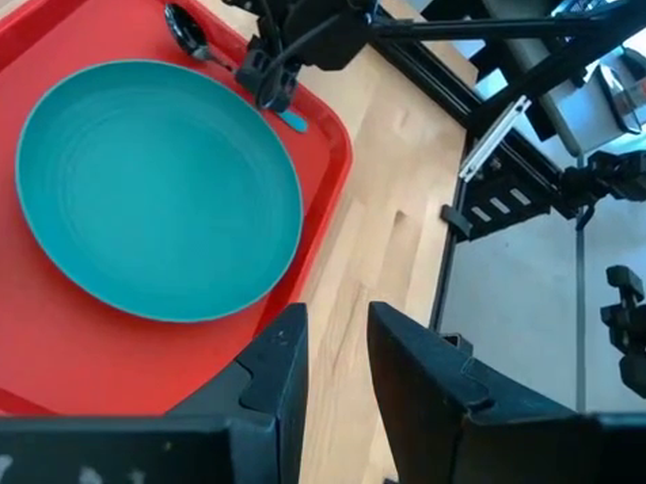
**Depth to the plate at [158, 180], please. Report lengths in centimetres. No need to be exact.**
42 centimetres

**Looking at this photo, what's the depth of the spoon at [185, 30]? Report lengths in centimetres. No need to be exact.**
47 centimetres

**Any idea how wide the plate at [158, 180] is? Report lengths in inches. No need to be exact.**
10 inches

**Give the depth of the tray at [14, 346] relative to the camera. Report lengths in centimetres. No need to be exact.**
32 centimetres

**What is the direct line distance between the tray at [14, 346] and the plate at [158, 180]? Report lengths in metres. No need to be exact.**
0.18 metres

